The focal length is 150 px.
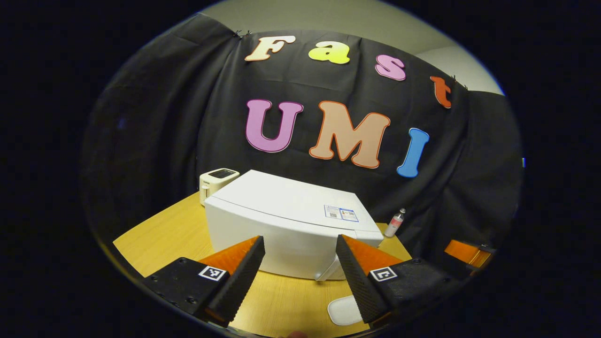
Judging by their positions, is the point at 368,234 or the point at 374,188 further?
the point at 374,188

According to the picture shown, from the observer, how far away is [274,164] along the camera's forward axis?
2.410 feet

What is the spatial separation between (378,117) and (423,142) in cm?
29.5

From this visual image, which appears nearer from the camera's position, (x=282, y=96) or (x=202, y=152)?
(x=282, y=96)

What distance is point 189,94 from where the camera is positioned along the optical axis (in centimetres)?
55.4

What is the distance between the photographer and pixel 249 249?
11.1 cm

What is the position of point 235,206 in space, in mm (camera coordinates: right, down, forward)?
(-120, 73, 251)

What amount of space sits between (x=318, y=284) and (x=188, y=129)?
0.993m

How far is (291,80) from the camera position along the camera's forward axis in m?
0.620

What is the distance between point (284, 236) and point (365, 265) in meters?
0.188

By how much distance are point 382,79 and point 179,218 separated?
1.167 m

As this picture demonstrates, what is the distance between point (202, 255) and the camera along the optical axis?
0.307m

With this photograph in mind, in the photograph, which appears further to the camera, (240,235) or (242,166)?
(242,166)

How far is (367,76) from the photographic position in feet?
1.830

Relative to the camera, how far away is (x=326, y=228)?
0.251 m

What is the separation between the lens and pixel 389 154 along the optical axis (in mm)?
628

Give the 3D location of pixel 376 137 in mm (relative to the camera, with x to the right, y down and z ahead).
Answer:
(348, -180, 611)
